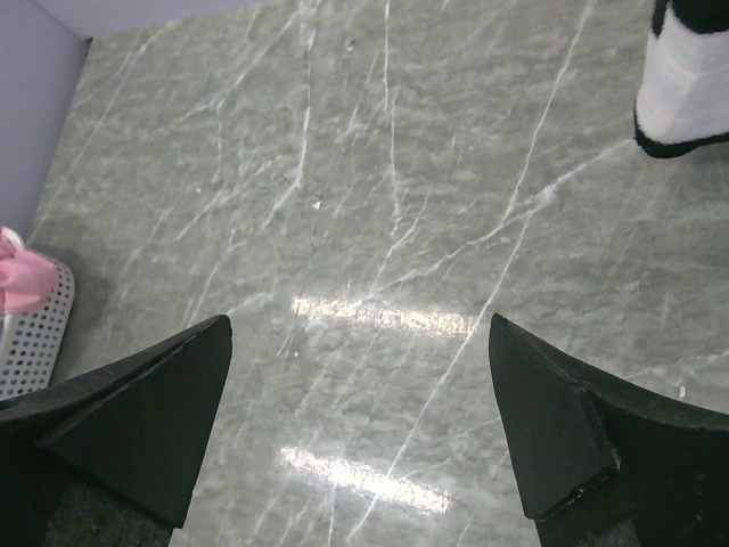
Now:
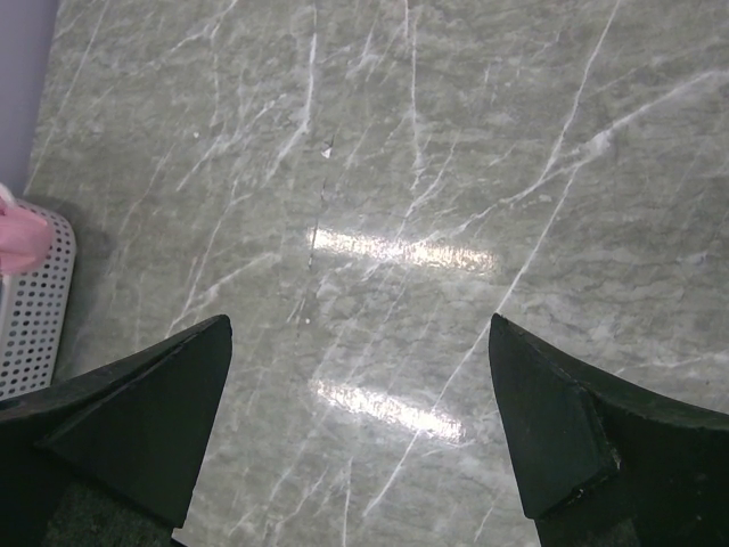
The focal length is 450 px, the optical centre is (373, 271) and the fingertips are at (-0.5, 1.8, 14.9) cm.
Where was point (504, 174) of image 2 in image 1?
[470, 221]
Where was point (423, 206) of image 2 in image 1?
[401, 249]
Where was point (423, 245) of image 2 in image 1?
[401, 282]
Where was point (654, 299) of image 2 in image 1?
[600, 322]
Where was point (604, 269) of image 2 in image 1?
[557, 298]
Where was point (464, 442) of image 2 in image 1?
[440, 461]
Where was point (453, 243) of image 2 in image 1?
[428, 280]
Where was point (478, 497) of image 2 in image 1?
[456, 515]
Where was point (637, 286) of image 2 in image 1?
[585, 312]
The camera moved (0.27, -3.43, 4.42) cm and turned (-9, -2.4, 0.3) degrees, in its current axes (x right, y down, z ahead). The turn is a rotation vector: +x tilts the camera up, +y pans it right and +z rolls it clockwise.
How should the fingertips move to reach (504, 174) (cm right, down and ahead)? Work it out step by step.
Match in image 1: (470, 221)
Lens distortion: small
Corrected for the turn = (470, 221) rotated by (9, 2.4, -0.3) degrees = (493, 146)
Parallax in y = 146 - 174 = -28 px
Pixels from centre = 146 - 271 = -125 px
Depth = (focal length × move down - pixels from centre × move ahead) / parallax = (450 × (-3.43) - (-125) × 4.42) / (-28) = (-1543.5 - (-552.5)) / (-28) = -991 / (-28) = 35.4 cm
Right of the camera = (x - centre x) × depth / focal length = (504 - 373) × 35.4 / 450 = 10.3 cm
Down from the camera = (y - centre y) × depth / focal length = (174 - 271) × 35.4 / 450 = -7.6 cm
Offset = (right, down, depth) - fingertips = (10.3, -7.6, 35.4) - (-0.5, 1.8, 14.9) = (10.8, -9.4, 20.5) cm
Would closing now pinch that exact spot? no
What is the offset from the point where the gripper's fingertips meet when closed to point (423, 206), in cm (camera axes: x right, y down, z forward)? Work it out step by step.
Match in image 1: (401, 249)
Lens distortion: small
Corrected for the turn = (401, 249) rotated by (9, 2.4, -0.3) degrees = (420, 177)
Parallax in y = 177 - 206 = -29 px
Pixels from centre = 177 - 271 = -94 px
Depth = (focal length × move down - pixels from centre × move ahead) / parallax = (450 × (-3.43) - (-94) × 4.42) / (-29) = (-1543.5 - (-415.48)) / (-29) = -1128.02 / (-29) = 38.9 cm
Right of the camera = (x - centre x) × depth / focal length = (423 - 373) × 38.9 / 450 = 4.3 cm
Down from the camera = (y - centre y) × depth / focal length = (206 - 271) × 38.9 / 450 = -5.6 cm
Offset = (right, down, depth) - fingertips = (4.3, -5.6, 38.9) - (-0.5, 1.8, 14.9) = (4.8, -7.4, 24.0) cm
Would closing now pinch that exact spot? no
